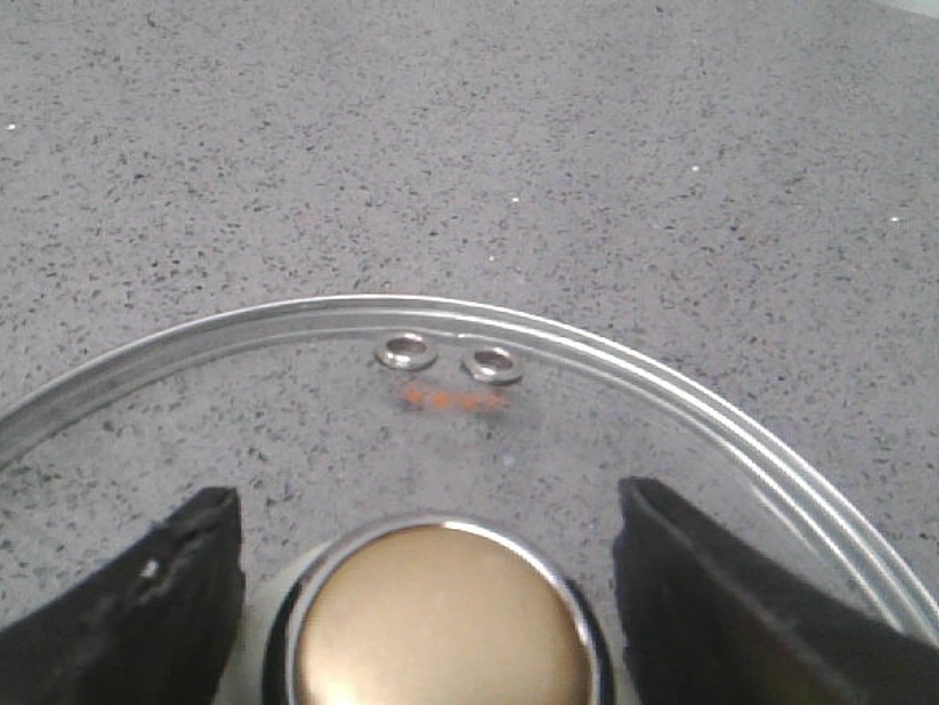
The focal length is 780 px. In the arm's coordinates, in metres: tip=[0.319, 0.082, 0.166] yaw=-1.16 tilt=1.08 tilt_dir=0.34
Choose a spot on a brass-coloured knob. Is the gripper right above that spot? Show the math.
Brass-coloured knob: pixel (446, 654)
Going straight down, the gripper lands at: (426, 575)
Error right in the picture ≈ 0.003 m
Error up in the picture ≈ -0.011 m
Picture right, in the arm's axes = (cos(yaw), sin(yaw)) = (cos(-1.16), sin(-1.16)) = (0.399, -0.917)
Picture up, in the arm's axes = (-sin(yaw), cos(yaw)) = (0.917, 0.399)
Move = error right × picture right + error up × picture up = 0.003 × (0.399, -0.917) + (-0.011) × (0.917, 0.399) = (-0.009, -0.007) m
Target = tip + move = (0.319, 0.082) + (-0.009, -0.007) = (0.310, 0.075) m
Distance to move = √((-0.009)² + (-0.007)²) = 0.011 m
Lined up (within 0.02 m)? 0.011 < 0.02, so yes
